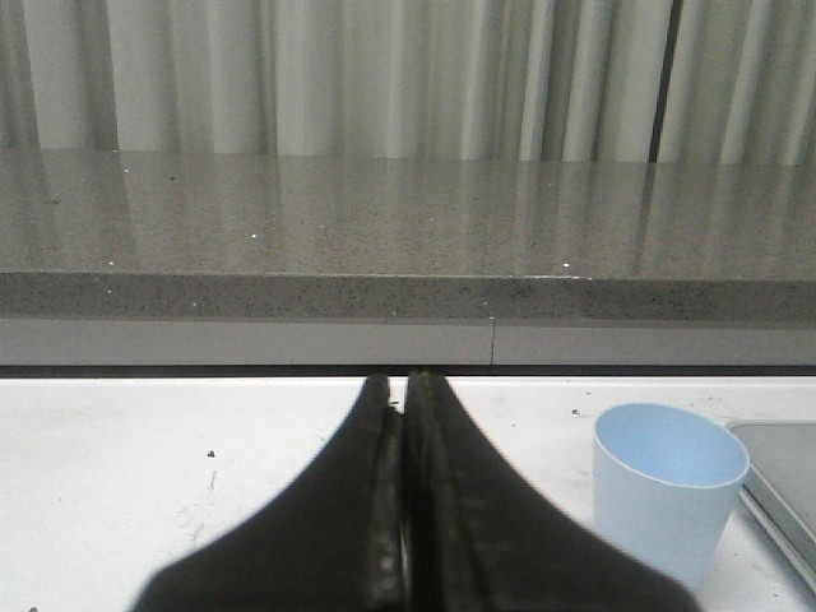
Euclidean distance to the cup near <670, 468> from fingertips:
299 millimetres
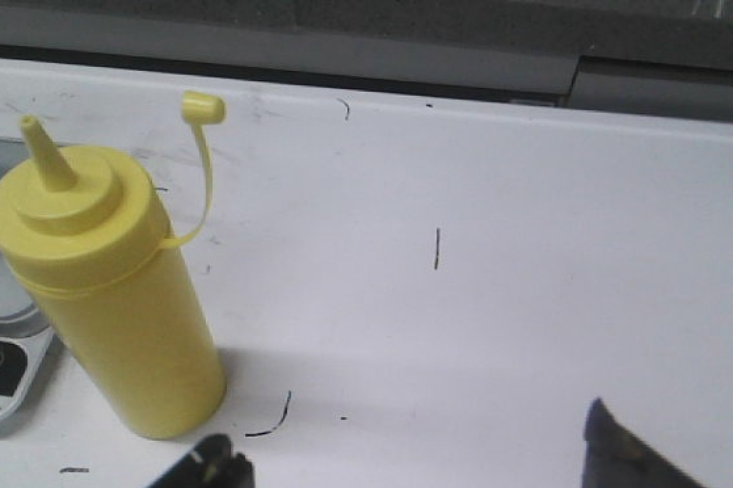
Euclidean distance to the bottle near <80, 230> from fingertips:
175 millimetres
